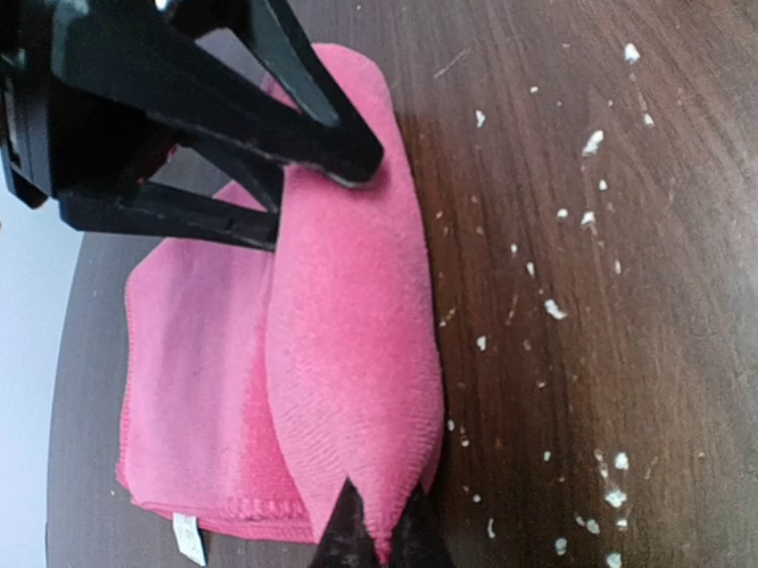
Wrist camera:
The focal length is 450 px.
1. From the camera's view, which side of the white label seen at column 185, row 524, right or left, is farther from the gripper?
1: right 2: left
2
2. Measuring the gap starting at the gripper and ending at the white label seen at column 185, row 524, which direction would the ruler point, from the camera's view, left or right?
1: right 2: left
2
